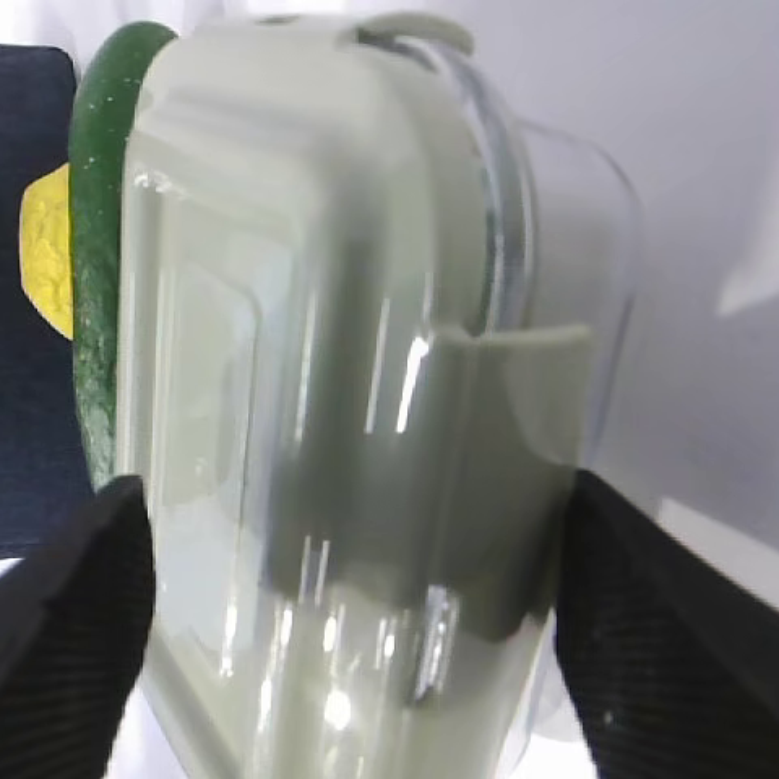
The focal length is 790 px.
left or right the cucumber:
left
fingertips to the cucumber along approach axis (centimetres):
14.9
